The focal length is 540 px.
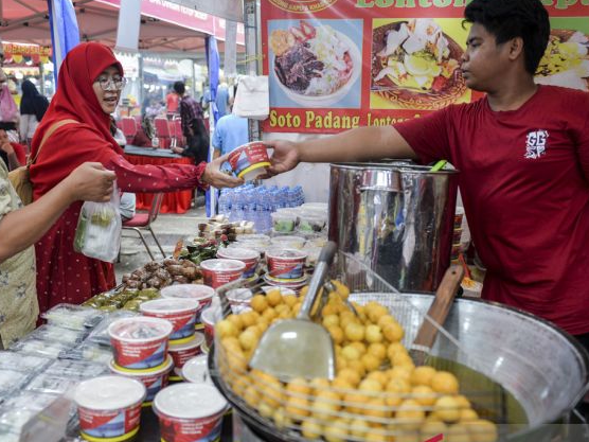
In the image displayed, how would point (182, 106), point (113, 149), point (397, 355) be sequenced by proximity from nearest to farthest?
point (397, 355) → point (113, 149) → point (182, 106)

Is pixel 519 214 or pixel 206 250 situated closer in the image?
pixel 519 214

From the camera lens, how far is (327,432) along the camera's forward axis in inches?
32.8

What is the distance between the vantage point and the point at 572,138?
1887 mm

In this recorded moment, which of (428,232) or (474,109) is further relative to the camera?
(474,109)

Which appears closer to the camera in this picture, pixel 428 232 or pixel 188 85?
pixel 428 232

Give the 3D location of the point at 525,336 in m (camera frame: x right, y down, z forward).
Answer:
(0.49, 0.24, 1.15)

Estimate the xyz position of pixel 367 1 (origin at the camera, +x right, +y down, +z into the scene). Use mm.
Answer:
(440, -1333, 3323)

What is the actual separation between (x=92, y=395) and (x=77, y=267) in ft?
5.01

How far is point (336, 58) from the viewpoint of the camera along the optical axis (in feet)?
11.2

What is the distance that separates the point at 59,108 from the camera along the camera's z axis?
2.68 metres

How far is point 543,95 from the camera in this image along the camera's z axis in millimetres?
1936

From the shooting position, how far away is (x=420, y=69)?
10.9 feet

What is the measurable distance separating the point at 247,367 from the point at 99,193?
1.17m

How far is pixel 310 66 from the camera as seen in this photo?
3.43m

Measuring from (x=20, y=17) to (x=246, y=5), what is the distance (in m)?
6.63

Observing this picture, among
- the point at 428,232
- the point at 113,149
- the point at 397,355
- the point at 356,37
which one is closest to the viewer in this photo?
the point at 397,355

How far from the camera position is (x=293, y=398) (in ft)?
2.84

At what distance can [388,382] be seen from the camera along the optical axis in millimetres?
971

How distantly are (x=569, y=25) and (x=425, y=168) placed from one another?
1.96 metres

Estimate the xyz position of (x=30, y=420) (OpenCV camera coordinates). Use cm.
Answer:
(-55, 42, 110)

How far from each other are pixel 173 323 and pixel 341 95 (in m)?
2.32

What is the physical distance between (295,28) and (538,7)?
1763 mm
